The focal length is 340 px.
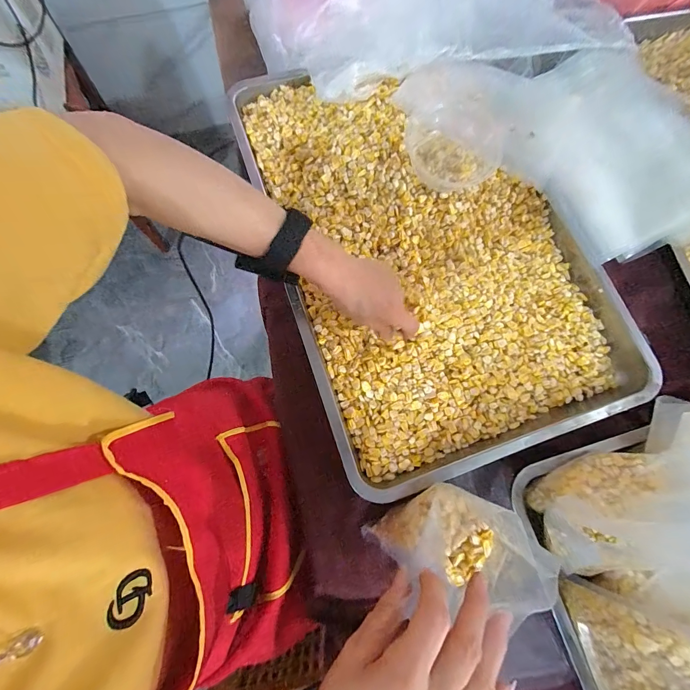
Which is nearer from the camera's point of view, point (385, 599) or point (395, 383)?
point (385, 599)

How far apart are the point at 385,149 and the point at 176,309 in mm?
923

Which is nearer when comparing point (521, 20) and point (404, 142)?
point (404, 142)

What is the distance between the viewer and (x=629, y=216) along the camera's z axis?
18.24 inches

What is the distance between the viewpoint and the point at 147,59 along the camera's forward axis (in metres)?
1.01

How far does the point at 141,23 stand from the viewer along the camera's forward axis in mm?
945

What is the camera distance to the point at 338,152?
0.45m

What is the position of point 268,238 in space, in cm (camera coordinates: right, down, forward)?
(-6.7, -9.3, 29.6)

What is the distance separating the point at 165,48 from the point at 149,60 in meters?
0.06

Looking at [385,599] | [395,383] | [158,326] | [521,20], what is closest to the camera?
[385,599]

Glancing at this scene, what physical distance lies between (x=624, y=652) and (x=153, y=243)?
138.5 cm

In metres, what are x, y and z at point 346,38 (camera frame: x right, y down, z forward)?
(0.002, -0.421, 0.464)

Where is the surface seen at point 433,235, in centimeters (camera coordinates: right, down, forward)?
(11.7, -14.5, 44.5)

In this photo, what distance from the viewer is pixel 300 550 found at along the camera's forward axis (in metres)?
0.42

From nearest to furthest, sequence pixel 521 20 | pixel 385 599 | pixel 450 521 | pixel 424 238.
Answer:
pixel 385 599
pixel 450 521
pixel 424 238
pixel 521 20

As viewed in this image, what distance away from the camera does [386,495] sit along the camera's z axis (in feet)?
1.17

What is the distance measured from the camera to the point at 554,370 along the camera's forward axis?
42.5 cm

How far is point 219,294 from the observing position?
1.16 meters

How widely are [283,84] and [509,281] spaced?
42.7 centimetres

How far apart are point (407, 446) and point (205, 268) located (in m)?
1.05

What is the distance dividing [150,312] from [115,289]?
188mm

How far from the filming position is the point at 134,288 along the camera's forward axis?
1184 mm

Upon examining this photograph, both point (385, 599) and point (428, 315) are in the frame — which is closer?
point (385, 599)
